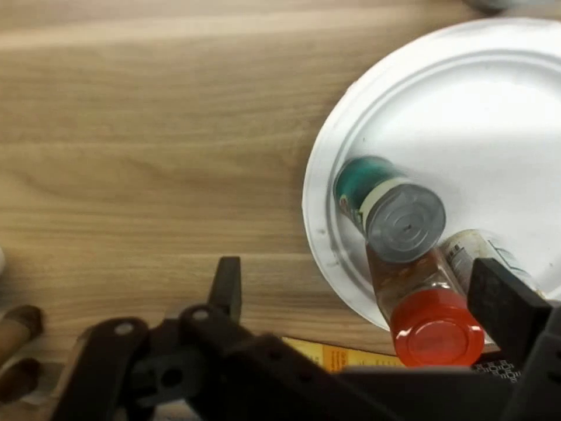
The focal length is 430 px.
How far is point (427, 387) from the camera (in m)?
0.091
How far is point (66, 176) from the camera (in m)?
0.320
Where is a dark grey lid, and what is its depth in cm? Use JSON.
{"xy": [407, 214], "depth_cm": 22.4}
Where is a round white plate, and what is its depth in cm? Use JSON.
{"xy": [501, 107], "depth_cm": 26.6}
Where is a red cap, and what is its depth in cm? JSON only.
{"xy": [436, 329], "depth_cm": 21.0}
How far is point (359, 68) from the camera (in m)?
0.269
